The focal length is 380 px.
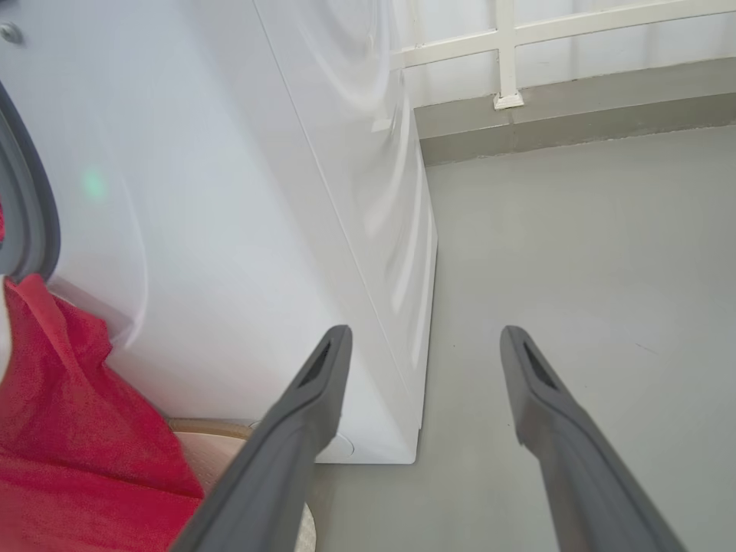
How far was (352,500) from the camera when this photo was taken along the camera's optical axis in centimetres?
40.7

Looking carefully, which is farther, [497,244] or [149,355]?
[497,244]

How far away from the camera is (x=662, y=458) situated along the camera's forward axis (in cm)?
33.0

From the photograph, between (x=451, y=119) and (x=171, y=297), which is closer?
(x=171, y=297)

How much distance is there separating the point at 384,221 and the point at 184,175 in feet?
0.621

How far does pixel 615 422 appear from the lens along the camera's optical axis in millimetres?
369

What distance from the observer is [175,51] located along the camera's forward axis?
5.92 inches

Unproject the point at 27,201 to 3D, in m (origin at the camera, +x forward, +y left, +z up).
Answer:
(0.242, 0.205, 0.045)

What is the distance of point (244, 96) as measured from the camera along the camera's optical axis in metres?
0.167

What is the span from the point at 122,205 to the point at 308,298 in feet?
0.372

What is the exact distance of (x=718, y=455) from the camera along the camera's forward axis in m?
0.316

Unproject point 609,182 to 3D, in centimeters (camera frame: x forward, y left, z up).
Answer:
(66.6, -45.9, 17.9)

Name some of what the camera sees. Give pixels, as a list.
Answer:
- low grey raised band [652, 95]

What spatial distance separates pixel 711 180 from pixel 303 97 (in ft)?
2.421

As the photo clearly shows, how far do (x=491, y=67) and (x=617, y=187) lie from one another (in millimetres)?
449

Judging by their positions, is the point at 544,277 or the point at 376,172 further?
the point at 544,277

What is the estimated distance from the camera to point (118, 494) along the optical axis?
0.306m

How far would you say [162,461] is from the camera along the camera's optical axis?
0.345m
